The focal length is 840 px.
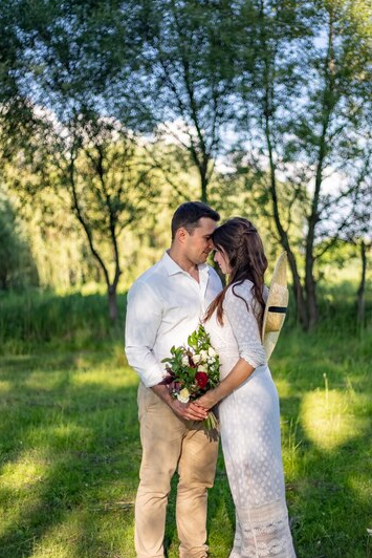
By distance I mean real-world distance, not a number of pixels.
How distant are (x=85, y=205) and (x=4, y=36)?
4.03 meters

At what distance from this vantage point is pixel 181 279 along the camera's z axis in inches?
194

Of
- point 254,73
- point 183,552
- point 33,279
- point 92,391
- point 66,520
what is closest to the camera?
point 183,552

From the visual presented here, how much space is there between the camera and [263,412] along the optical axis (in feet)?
14.8

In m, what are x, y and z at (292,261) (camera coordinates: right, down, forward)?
(2.15, -0.35, 16.95)

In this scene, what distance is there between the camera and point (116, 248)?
59.7 ft

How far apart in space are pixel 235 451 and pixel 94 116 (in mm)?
13734

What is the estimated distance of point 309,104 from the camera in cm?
1629

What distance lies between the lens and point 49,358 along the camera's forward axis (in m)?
15.5

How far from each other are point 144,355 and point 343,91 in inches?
496

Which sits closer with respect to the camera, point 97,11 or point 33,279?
point 97,11

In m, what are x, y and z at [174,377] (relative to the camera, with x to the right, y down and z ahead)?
(-0.06, 0.54, 4.63)

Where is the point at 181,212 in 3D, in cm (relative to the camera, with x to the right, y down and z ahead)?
(-2, -38, 482)

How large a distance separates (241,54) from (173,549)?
1173 cm

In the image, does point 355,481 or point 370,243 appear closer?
point 355,481

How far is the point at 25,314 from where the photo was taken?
18102 mm

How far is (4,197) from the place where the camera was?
27.2 m

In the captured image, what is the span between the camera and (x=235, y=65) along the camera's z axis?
16248mm

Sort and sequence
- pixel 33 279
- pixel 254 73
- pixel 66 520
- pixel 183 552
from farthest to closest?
1. pixel 33 279
2. pixel 254 73
3. pixel 66 520
4. pixel 183 552

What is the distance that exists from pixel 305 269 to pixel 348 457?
949cm

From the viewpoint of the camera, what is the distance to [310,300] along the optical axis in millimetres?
17088

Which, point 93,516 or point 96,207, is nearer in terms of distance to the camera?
point 93,516

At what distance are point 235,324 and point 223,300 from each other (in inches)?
5.8
